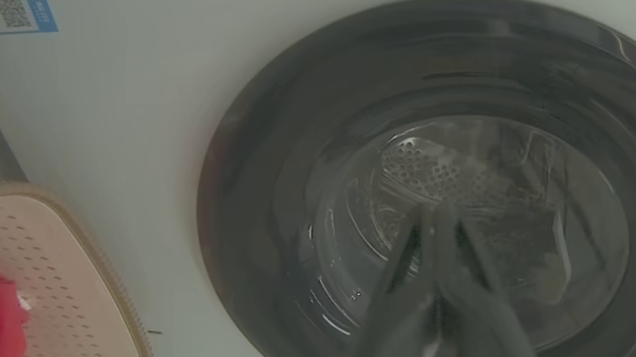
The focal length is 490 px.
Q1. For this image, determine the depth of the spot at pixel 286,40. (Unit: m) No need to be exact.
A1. 0.40

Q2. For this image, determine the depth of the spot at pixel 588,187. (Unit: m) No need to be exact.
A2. 0.38

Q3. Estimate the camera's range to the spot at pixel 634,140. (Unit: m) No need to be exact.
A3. 0.32

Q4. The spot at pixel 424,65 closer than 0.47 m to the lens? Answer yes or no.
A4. yes

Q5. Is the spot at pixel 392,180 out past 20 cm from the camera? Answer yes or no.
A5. yes

